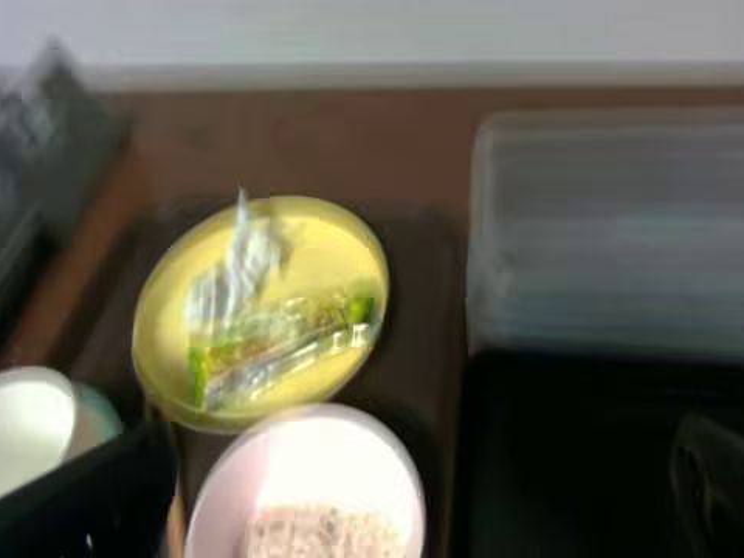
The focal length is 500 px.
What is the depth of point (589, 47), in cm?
51.1
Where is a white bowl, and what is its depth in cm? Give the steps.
Position in the image: (320, 456)
Edge pixels: (206, 481), (419, 481)
Apparent span = 419 - 206 = 213 px
Physical span ≈ 12.0 cm
Depth = focal length * physical span / apparent span = 500 * 12.0 / 213 = 28.2 cm
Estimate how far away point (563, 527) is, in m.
0.281
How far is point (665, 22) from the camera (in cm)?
48.3
